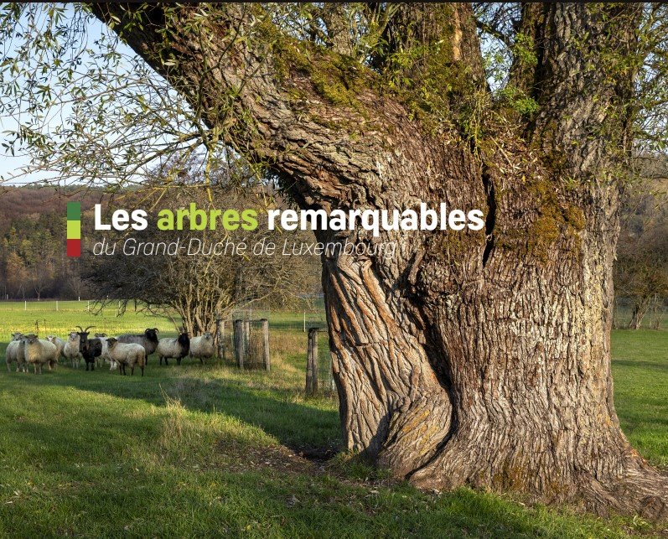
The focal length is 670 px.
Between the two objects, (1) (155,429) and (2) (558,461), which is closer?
(2) (558,461)

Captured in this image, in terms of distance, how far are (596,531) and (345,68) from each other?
17.5 ft

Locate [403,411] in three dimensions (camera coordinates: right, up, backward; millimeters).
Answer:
(815, -1659, -7801)

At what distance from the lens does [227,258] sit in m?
25.9

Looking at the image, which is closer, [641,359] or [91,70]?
[91,70]

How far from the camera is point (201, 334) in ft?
91.2

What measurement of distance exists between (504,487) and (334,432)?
142 inches

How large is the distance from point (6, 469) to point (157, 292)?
18.8 metres

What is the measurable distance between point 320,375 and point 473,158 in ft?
29.7

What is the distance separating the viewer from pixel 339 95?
278 inches

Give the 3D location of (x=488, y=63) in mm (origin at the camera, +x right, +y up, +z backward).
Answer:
(1816, 2428, -7844)

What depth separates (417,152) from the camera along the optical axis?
7.36 m

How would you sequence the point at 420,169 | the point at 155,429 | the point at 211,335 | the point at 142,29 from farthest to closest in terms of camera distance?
1. the point at 211,335
2. the point at 155,429
3. the point at 420,169
4. the point at 142,29

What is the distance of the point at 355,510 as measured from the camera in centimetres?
634

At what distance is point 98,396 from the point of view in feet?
48.8

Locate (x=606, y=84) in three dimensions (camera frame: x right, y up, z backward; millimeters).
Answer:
(2948, 2005, -7207)

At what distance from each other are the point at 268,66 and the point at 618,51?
375 cm

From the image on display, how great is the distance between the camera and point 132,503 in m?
6.34

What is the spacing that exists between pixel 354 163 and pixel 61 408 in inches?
348

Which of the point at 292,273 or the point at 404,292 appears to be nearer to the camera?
the point at 404,292

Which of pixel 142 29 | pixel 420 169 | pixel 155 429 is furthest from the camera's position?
pixel 155 429

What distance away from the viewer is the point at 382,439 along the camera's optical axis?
7.90 m

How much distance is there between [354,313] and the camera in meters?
7.82
